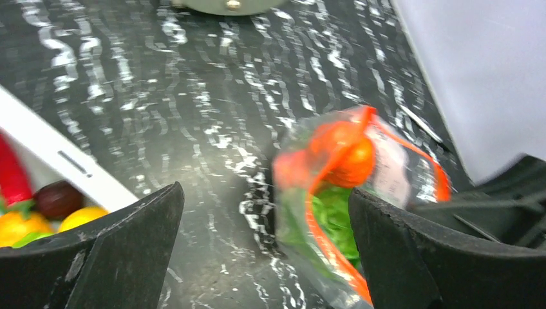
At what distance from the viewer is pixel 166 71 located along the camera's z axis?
44.6cm

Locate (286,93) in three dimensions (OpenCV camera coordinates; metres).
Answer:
(0.035, -0.118, 0.516)

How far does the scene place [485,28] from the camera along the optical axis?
1.835ft

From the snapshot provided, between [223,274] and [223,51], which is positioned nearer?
[223,274]

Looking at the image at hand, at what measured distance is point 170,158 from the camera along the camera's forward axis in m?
0.422

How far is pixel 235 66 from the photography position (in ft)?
1.609

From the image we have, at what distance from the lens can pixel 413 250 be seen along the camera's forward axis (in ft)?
0.265

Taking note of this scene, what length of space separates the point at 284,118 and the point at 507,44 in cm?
46.4

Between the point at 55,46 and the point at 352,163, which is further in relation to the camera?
the point at 55,46

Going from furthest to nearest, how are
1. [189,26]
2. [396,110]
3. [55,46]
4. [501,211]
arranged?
[396,110]
[189,26]
[55,46]
[501,211]

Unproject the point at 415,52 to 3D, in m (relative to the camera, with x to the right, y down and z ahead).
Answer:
(0.356, -0.253, 0.666)

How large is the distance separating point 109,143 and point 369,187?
0.353 metres

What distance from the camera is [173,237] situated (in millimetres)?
135

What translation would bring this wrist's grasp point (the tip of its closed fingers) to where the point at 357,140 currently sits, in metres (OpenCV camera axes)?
(0.087, -0.035, 0.118)

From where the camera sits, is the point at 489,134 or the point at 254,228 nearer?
the point at 254,228

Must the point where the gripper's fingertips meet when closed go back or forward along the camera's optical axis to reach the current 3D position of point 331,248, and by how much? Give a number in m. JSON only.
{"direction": "forward", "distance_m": 0.106}

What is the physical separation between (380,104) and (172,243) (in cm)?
56.2

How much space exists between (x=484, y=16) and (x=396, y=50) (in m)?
0.167

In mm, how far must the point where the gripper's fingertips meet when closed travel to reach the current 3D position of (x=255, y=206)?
311

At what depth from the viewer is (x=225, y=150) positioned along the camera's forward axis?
45.4 cm

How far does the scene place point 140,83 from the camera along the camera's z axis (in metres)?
0.428

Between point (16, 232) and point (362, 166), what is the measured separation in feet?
1.215

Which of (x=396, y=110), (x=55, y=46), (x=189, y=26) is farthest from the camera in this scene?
(x=396, y=110)

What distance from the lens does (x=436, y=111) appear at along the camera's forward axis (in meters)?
0.650

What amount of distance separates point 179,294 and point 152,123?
25.2 cm

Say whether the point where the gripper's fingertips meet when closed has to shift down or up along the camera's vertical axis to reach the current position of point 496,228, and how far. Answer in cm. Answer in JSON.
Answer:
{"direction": "down", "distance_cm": 4.1}

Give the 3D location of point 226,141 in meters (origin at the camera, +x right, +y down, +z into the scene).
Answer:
(-0.068, -0.026, 0.458)
